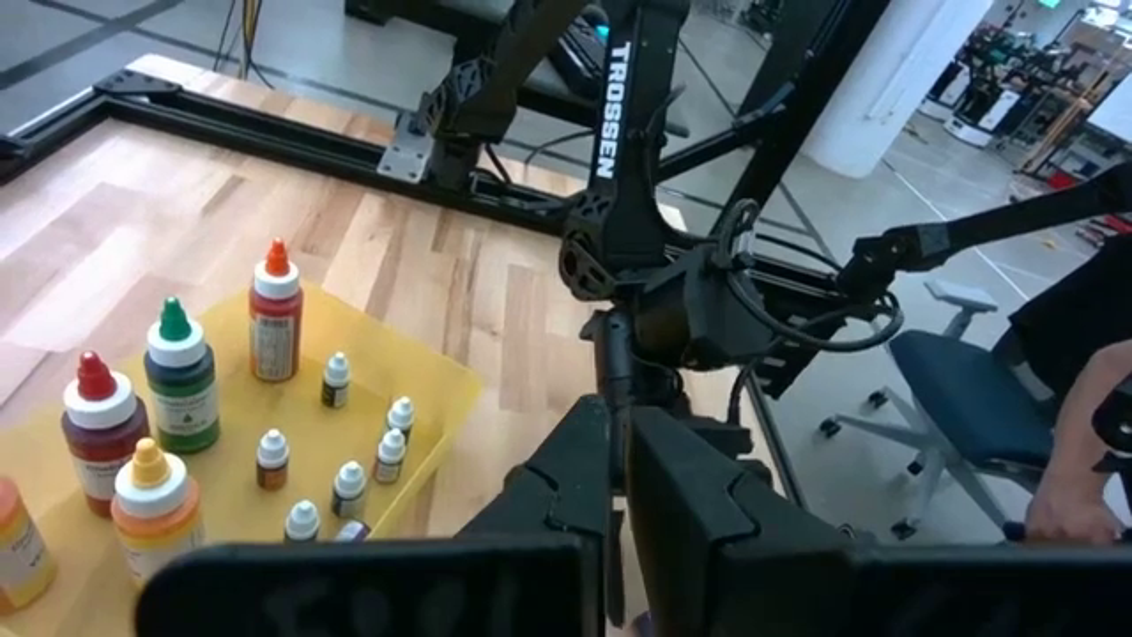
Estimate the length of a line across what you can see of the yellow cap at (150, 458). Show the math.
Real span ≈ 2.3 cm
Opposite edges: (150, 437), (150, 487)
Span in the image = 487 - 437 = 50 px
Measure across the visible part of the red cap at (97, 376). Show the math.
Real span ≈ 2.3 cm
Opposite edges: (97, 354), (97, 399)
Span in the image = 399 - 354 = 45 px
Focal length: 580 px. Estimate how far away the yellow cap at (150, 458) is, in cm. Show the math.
Depth = focal length × real span / span in the image = 580 × 2.3 / 50 = 26.7 cm
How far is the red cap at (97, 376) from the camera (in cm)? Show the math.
Depth = focal length × real span / span in the image = 580 × 2.3 / 45 = 29.6 cm
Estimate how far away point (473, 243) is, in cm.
66.3
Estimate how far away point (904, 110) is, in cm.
383.5
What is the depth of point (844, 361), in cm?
240.6
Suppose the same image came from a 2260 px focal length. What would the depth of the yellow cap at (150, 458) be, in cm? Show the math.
Depth = focal length × real span / span in the image = 2260 × 2.3 / 50 = 104.0 cm
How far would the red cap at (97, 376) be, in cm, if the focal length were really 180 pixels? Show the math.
Depth = focal length × real span / span in the image = 180 × 2.3 / 45 = 9.2 cm
